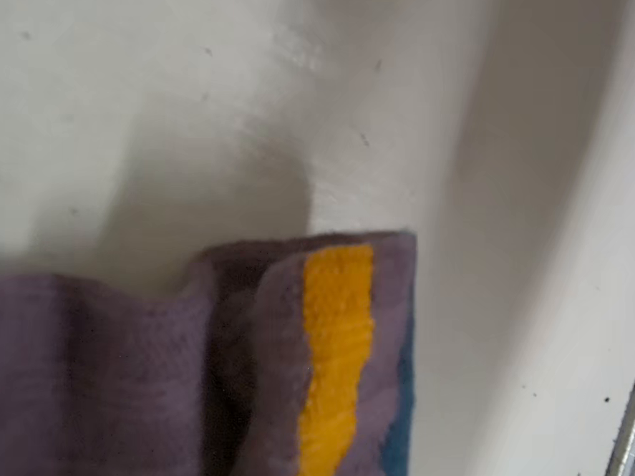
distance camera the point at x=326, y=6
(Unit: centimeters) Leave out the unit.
9.2

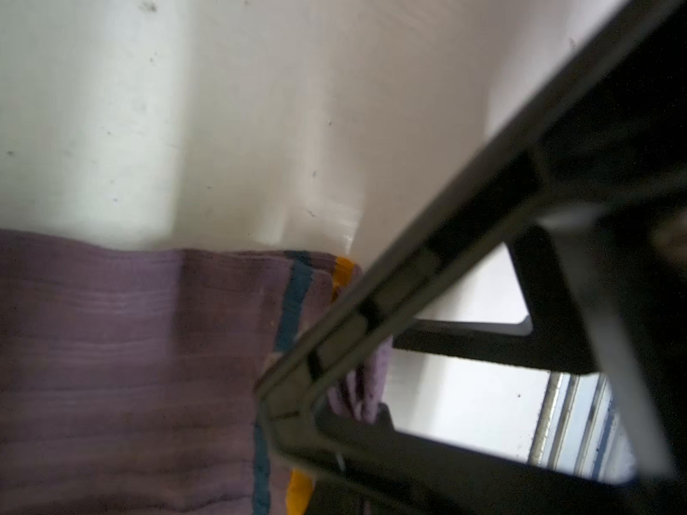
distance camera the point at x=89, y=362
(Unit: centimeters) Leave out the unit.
9.0

